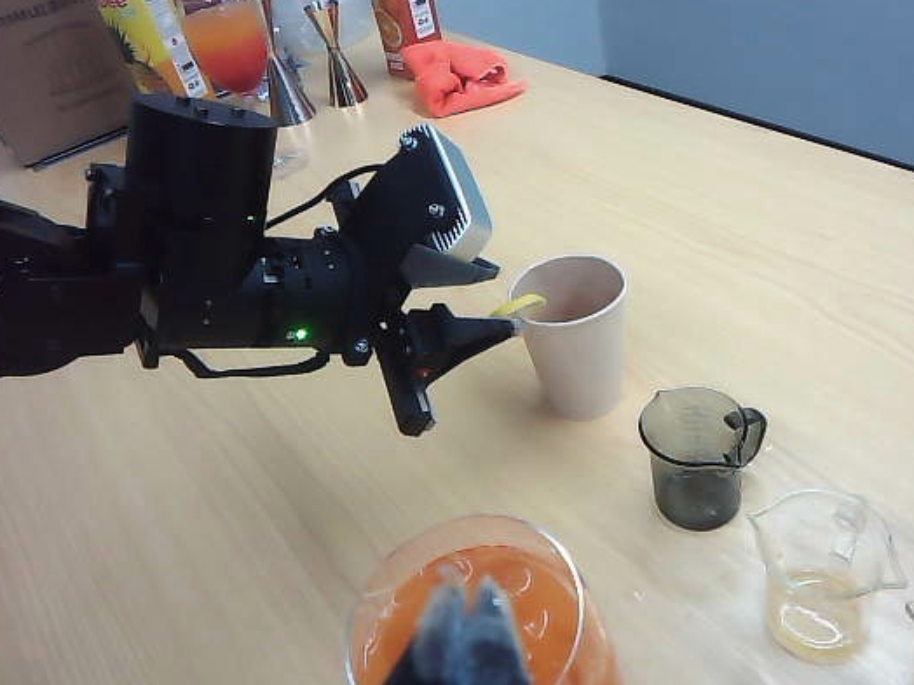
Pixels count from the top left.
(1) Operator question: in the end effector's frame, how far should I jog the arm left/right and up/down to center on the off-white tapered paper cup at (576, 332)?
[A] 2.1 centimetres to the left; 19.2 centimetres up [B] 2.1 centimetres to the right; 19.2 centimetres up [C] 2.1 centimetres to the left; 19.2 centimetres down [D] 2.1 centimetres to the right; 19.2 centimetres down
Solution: D
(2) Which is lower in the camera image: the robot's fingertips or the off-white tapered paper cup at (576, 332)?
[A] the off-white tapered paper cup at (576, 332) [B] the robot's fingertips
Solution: B
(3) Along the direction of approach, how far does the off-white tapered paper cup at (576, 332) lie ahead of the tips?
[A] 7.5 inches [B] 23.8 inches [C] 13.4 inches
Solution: C
